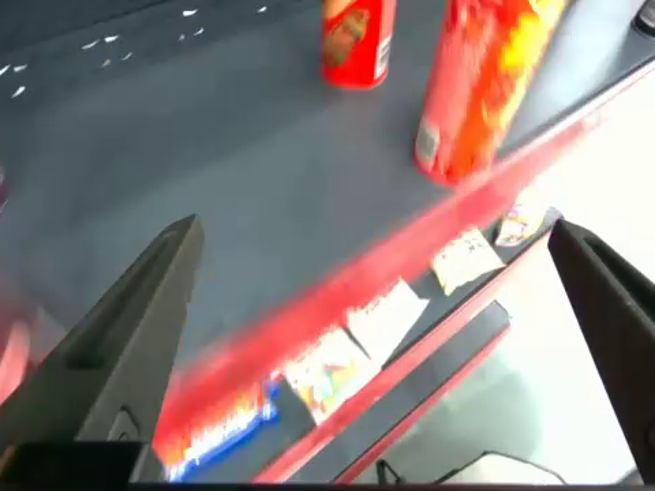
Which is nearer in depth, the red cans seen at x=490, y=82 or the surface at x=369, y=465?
For the red cans seen at x=490, y=82 versus the surface at x=369, y=465, closer to the camera is the red cans seen at x=490, y=82.
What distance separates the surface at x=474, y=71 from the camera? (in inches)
The surface at x=474, y=71 appears at a camera distance of 11.4 in.
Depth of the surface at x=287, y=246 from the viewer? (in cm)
The distance between the lens and the surface at x=287, y=246 is 31.0 cm.
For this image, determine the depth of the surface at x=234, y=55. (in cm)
In camera coordinates, the surface at x=234, y=55 has a depth of 45.1 cm.
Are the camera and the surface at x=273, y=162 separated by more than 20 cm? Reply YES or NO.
YES
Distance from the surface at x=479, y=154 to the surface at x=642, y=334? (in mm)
Going straight from the surface at x=642, y=334 to the surface at x=479, y=154 covers 271 mm.
